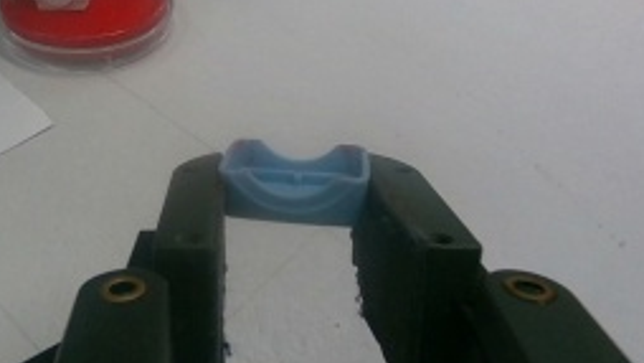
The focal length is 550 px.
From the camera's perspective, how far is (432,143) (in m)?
0.23

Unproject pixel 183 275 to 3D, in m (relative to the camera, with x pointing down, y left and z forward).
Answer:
(0.013, 0.019, 0.072)

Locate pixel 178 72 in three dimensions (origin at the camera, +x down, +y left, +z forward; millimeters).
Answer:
(-48, 63, 235)

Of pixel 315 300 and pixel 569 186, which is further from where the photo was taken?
pixel 569 186

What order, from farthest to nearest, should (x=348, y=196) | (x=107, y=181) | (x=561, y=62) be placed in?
(x=561, y=62) > (x=107, y=181) > (x=348, y=196)

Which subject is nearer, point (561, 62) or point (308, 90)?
point (308, 90)

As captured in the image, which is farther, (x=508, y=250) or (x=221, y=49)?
(x=221, y=49)

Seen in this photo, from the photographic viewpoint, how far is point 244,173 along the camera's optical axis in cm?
9.4

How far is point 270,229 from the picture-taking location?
18.6 cm

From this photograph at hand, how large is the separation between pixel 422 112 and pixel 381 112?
1.8 cm

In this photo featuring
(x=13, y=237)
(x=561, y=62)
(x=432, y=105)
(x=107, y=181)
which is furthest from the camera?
(x=561, y=62)

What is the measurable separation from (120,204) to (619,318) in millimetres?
165

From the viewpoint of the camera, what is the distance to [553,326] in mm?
67

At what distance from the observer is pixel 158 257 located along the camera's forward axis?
0.237 ft

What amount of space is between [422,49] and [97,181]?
170mm

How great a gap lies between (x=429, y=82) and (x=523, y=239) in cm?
8.8

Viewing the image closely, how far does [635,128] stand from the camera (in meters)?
0.26

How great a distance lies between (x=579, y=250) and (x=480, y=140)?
5.7 centimetres

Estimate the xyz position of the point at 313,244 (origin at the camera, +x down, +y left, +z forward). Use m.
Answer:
(0.021, 0.004, 0.186)

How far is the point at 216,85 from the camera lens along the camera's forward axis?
0.764 ft

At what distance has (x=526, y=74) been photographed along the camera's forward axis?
27.7cm

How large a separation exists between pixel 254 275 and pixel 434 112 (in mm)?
116

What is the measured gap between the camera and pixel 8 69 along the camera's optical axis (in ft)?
0.71
